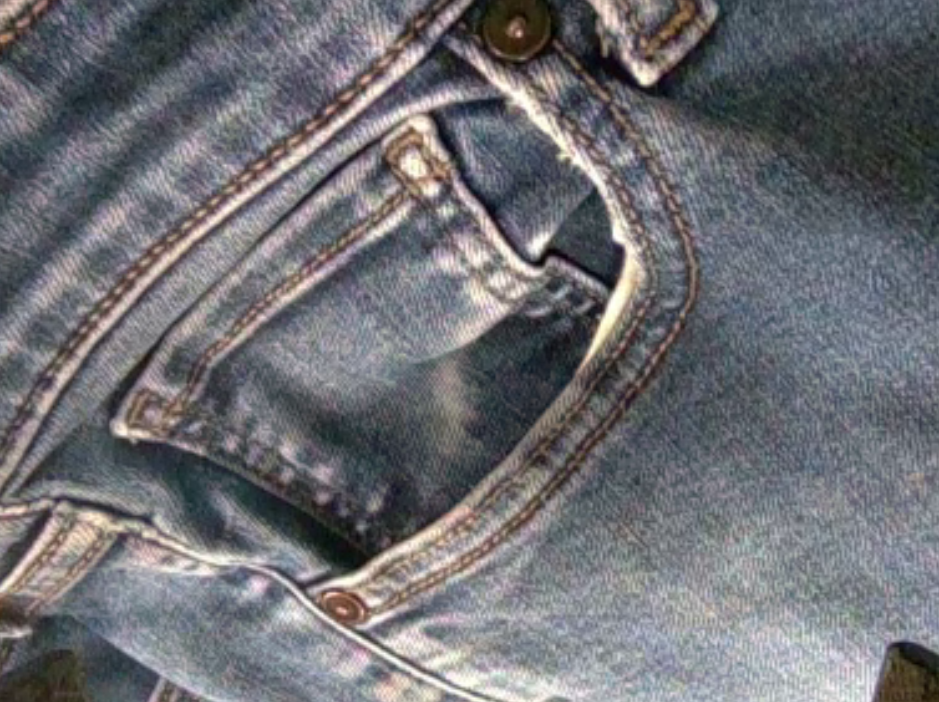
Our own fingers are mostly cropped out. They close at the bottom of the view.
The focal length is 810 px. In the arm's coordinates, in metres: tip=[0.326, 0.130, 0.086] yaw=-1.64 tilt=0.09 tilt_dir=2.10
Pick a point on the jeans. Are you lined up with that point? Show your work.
Jeans: at (412, 382)
Where the gripper would land: (520, 343)
Offset right in the picture ≈ -0.024 m
Offset up in the picture ≈ -0.013 m
Picture right, in the arm's axes = (cos(yaw), sin(yaw)) = (cos(-1.64), sin(-1.64)) = (-0.069, -0.998)
Picture up, in the arm's axes = (-sin(yaw), cos(yaw)) = (0.998, -0.069)
Move = offset right × picture right + offset up × picture up = -0.024 × (-0.069, -0.998) + (-0.013) × (0.998, -0.069) = (-0.011, 0.025) m
Target = tip + move = (0.326, 0.130) + (-0.011, 0.025) = (0.315, 0.155) m
Length of the move = √((-0.011)² + 0.025²) = 0.027 m
Lined up (within 0.02 m)? 0.027 ≥ 0.02, so no
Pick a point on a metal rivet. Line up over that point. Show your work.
Metal rivet: at (516, 21)
Where the gripper would land: (520, 343)
Offset right in the picture ≈ -0.002 m
Offset up in the picture ≈ 0.065 m
Picture right, in the arm's axes = (cos(yaw), sin(yaw)) = (cos(-1.64), sin(-1.64)) = (-0.069, -0.998)
Picture up, in the arm's axes = (-sin(yaw), cos(yaw)) = (0.998, -0.069)
Move = offset right × picture right + offset up × picture up = -0.002 × (-0.069, -0.998) + 0.065 × (0.998, -0.069) = (0.065, -0.002) m
Target = tip + move = (0.326, 0.130) + (0.065, -0.002) = (0.391, 0.128) m
Length of the move = √(0.065² + (-0.002)²) = 0.065 m
Already lined up (within 0.02 m)? 0.065 ≥ 0.02, so no
